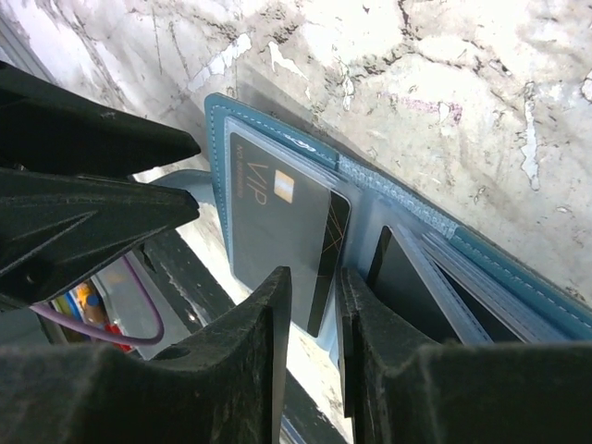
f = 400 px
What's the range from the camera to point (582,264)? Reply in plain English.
It's roughly 8.5 cm from the lens.
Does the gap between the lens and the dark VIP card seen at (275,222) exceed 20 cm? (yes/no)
no
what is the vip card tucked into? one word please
wallet
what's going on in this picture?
black gripper fingers are reaching over an open light blue wallet with a dark vip card in it, on a marbled surface.
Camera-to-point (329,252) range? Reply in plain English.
I'd say 14.4 cm.
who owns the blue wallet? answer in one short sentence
i can't tell who owns it from the photo.
